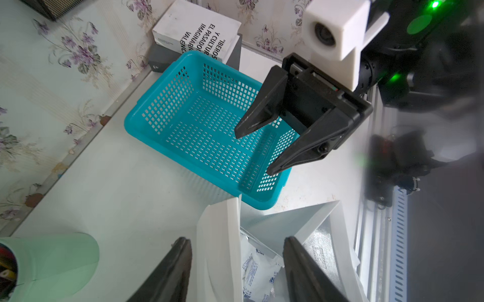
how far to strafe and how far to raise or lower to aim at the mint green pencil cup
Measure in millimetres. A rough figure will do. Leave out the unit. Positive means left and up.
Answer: (+279, -175)
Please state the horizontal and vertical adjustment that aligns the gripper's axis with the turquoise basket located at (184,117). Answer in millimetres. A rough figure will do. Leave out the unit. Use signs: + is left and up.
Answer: (+157, -57)
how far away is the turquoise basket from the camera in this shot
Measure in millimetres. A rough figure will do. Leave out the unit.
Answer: 487
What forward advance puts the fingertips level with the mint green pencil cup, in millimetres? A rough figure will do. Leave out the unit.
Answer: 99
